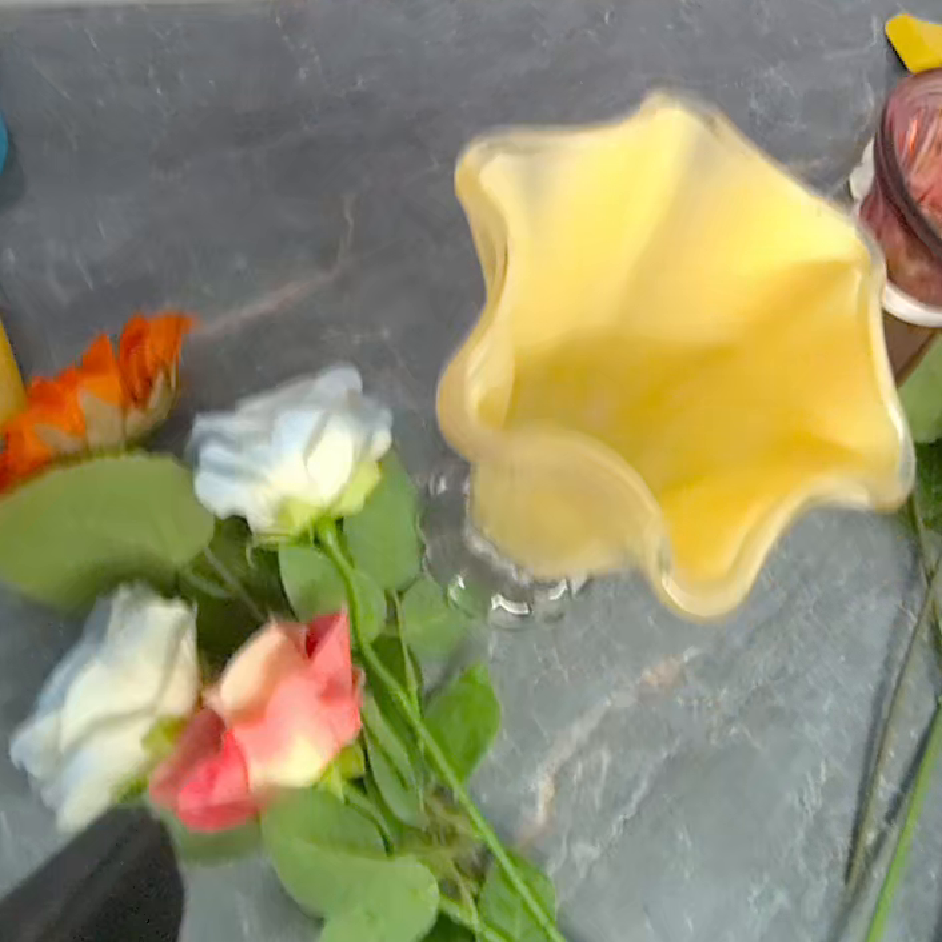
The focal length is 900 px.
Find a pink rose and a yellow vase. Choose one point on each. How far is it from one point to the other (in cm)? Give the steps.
Pink rose: at (278, 718), depth: about 32.8 cm
Yellow vase: at (670, 391), depth: about 33.7 cm
Offset across the image: about 18.2 cm
Depth offset = 33.7 - 32.8 = 0.9 cm
Straight-line distance = sqrt(offset across the image^2 + depth offset^2) = sqrt(18.2^2 + 0.9^2) = 18.2 cm
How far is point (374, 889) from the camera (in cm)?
34.0
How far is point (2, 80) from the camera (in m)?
0.458
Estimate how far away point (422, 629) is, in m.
0.411
